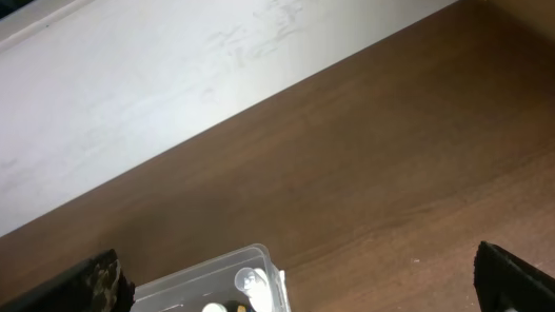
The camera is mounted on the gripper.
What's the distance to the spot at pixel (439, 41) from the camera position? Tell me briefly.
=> Its depth is about 72.9 centimeters.
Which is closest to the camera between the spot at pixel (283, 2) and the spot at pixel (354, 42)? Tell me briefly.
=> the spot at pixel (283, 2)
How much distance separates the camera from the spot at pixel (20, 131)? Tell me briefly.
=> It's 68.6 centimeters away.
